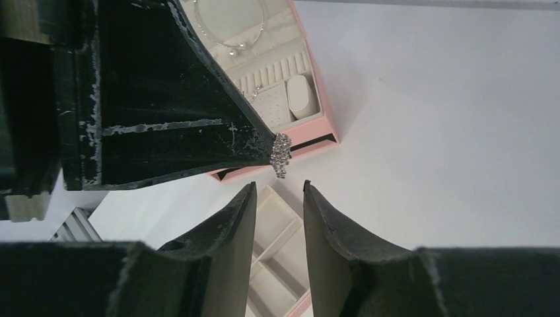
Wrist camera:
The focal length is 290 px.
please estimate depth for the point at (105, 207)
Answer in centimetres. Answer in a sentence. From the viewpoint of this photo, the point at (105, 207) is 63.5 cm away.
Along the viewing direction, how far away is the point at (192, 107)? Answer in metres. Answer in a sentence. From the lens, the point at (192, 107) is about 0.110 m away.
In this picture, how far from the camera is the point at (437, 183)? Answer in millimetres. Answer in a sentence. The point at (437, 183) is at a depth of 371 mm.
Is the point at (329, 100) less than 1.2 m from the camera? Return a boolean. true
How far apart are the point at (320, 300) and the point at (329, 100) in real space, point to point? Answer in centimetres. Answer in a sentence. Taking depth into account, the point at (320, 300) and the point at (329, 100) are 45.5 cm apart.
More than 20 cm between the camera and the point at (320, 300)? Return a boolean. false
